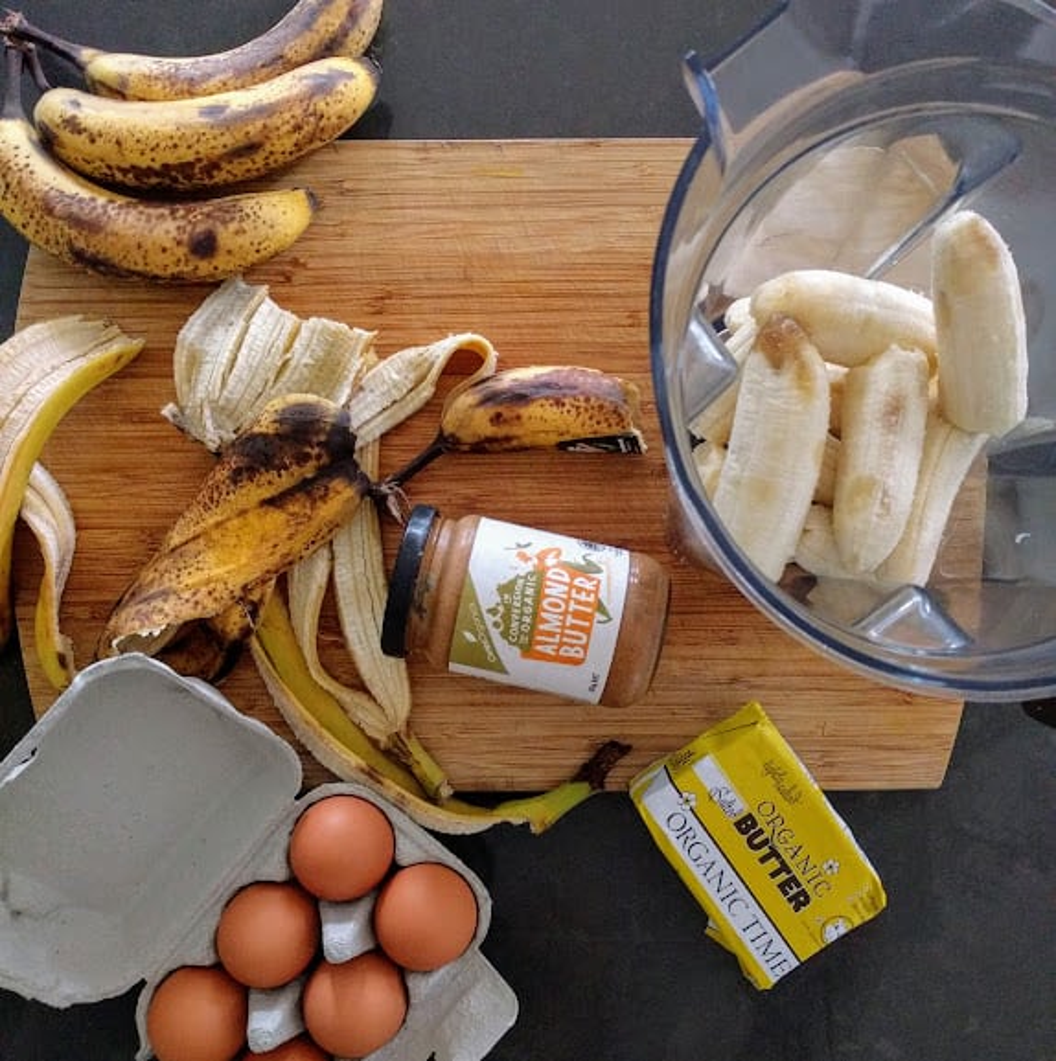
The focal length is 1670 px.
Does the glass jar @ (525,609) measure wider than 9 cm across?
no

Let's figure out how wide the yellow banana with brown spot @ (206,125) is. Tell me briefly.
My estimate is 3.9 cm.

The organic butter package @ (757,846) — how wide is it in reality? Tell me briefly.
I'd estimate 6.9 cm.

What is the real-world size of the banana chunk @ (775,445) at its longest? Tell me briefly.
Estimated 9.4 cm.

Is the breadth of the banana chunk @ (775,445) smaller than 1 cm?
no

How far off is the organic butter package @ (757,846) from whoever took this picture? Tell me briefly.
It's roughly 71.0 cm from the lens.

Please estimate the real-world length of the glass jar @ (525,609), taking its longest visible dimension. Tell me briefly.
close to 11.5 cm

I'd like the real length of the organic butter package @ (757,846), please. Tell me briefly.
10.3 cm, roughly.

